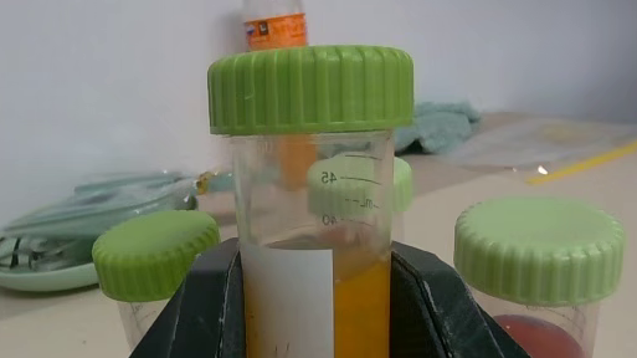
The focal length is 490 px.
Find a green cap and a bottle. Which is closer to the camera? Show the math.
Green cap: pixel (537, 251), depth ≈ 10.0 cm
Bottle: pixel (275, 24), depth ≈ 48.5 cm
Compare the depths: 10.0 < 48.5
Answer: green cap
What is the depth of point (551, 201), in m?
0.122
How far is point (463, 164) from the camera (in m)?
0.549
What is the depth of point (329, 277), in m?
0.080
